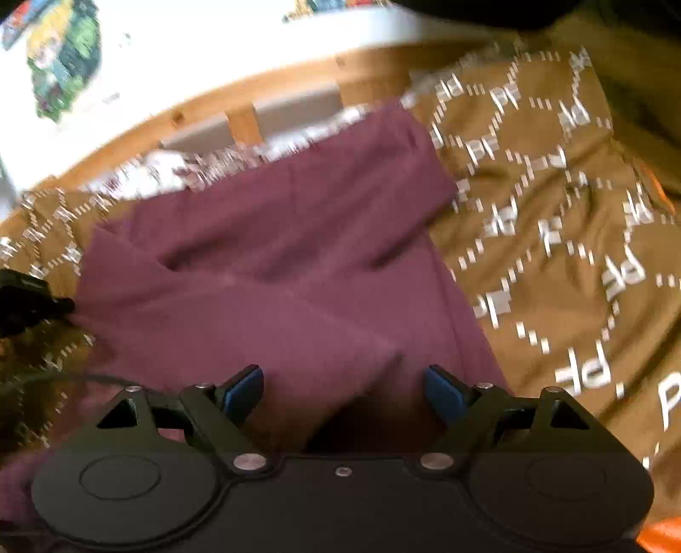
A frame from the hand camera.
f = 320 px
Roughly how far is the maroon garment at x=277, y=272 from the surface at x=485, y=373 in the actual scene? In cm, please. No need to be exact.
They're about 18 centimeters apart.
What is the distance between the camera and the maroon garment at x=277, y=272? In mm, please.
It's roughly 261 millimeters from the lens.
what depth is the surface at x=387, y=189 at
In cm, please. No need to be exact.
Looks like 27 centimeters.
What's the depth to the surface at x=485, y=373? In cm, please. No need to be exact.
Estimated at 14 centimeters.
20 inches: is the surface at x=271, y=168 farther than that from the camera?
No.
